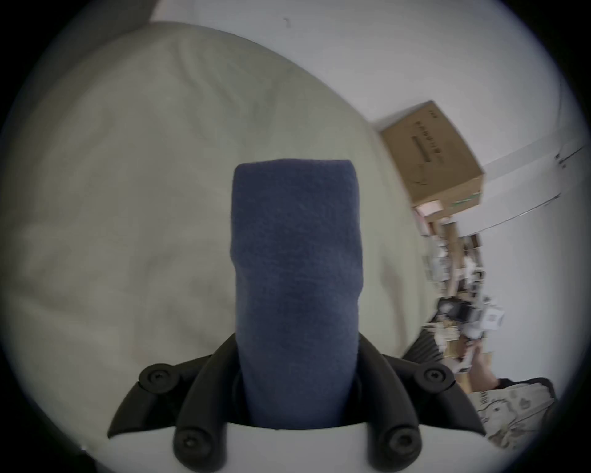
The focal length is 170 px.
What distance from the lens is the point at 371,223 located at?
39.2cm

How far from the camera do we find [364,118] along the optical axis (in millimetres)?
910

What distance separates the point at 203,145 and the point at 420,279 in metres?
0.775

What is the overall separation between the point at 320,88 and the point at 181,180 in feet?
2.556

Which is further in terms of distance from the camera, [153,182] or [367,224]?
[367,224]

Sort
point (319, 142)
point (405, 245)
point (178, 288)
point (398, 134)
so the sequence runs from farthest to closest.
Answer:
point (398, 134) → point (405, 245) → point (319, 142) → point (178, 288)

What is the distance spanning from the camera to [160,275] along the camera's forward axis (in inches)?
5.08

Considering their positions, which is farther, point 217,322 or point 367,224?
point 367,224

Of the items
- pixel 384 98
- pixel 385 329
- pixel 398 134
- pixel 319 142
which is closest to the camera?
pixel 385 329

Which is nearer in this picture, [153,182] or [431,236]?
[153,182]

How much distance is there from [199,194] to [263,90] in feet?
1.102

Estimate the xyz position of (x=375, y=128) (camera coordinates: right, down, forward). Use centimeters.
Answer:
(55.6, -76.0, 99.3)

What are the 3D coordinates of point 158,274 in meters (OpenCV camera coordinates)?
(-0.128, 0.034, 0.128)

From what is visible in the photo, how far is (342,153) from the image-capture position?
1.408 feet

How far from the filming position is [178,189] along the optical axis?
0.522 ft

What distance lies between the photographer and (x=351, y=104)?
32.08 inches

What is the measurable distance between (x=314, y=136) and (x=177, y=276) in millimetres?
387

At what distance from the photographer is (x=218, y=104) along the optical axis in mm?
222

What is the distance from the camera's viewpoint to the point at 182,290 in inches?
5.45

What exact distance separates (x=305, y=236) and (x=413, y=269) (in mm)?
627

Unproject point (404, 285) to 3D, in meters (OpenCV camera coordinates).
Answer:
(0.308, 0.137, 0.426)

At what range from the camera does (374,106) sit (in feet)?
2.681

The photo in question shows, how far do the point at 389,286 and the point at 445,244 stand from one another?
0.925 m
